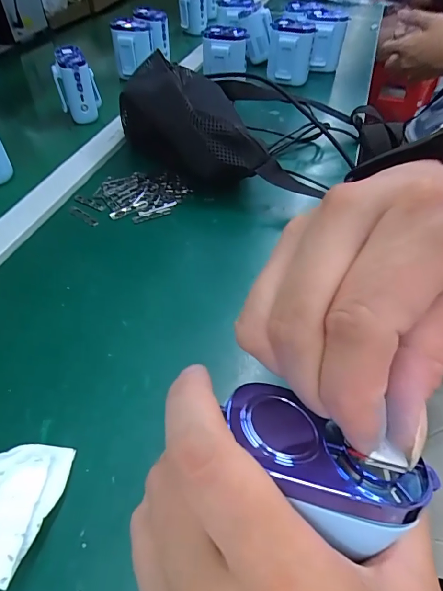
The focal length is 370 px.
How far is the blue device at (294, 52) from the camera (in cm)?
60.6
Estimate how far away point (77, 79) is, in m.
0.51
